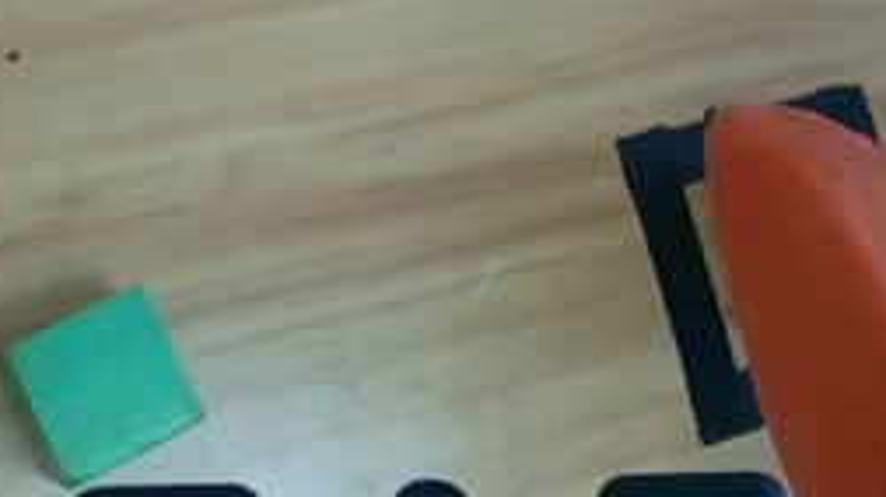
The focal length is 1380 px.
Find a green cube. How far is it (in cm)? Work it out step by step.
Location: (103, 383)
Edge pixels: (37, 418), (173, 353)
Size in the image = sqrt((173 - 37)**2 + (418 - 353)**2) = 151 px
True size ~ 3.9 cm
Distance from the camera = focal length * true size / size in the image = 1380 * 3.9 / 151 = 35.6 cm
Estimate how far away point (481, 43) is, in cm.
45.5
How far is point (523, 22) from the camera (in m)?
0.461
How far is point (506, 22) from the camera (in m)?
0.459
